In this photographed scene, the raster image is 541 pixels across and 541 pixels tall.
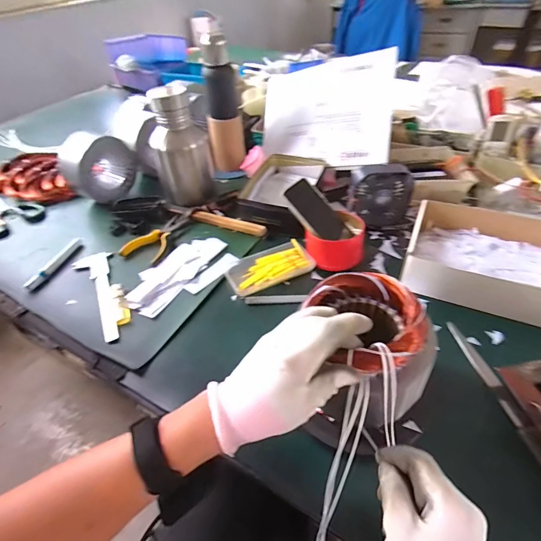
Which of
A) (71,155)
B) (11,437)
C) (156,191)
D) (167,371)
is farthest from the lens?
(11,437)

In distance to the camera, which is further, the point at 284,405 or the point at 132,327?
the point at 132,327

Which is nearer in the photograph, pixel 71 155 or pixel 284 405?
pixel 284 405

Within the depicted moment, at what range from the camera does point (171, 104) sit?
66.8 cm

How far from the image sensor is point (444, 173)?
0.78 meters

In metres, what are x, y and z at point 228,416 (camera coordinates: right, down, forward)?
(-0.036, 0.125, 0.293)

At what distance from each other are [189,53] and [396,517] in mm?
1687

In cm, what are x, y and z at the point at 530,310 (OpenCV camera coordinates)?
(38.4, 5.9, 50.4)

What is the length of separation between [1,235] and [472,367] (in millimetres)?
950

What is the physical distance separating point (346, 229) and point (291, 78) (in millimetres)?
454

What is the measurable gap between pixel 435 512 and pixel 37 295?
0.67m

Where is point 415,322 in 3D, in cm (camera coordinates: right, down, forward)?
(14.3, 5.1, 33.8)

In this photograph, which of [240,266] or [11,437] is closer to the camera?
[240,266]

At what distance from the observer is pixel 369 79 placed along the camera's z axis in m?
0.74

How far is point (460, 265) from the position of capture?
55.2cm

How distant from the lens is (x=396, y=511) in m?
0.28

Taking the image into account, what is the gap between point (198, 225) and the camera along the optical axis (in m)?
0.73

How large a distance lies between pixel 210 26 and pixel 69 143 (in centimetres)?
205.8

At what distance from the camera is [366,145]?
74.9cm

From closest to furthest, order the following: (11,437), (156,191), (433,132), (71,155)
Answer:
1. (71,155)
2. (433,132)
3. (156,191)
4. (11,437)

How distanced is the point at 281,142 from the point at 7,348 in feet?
4.50

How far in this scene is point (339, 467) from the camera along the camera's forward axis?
33.8 cm

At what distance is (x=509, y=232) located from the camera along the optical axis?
0.62 meters
